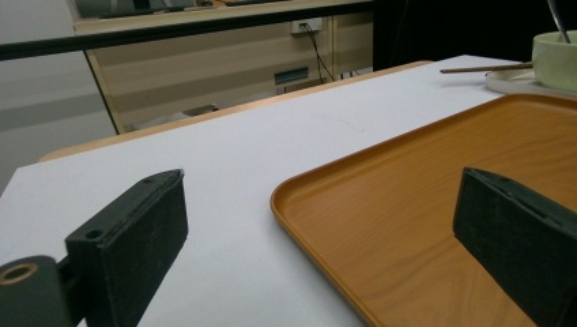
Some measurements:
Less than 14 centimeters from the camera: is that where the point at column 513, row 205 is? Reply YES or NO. YES
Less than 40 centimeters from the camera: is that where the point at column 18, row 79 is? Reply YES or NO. NO
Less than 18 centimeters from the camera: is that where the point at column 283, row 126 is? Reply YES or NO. NO
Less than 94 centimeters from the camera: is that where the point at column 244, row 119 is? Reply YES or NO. YES
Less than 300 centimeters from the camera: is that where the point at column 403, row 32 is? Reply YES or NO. YES
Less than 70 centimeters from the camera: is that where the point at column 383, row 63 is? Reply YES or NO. NO
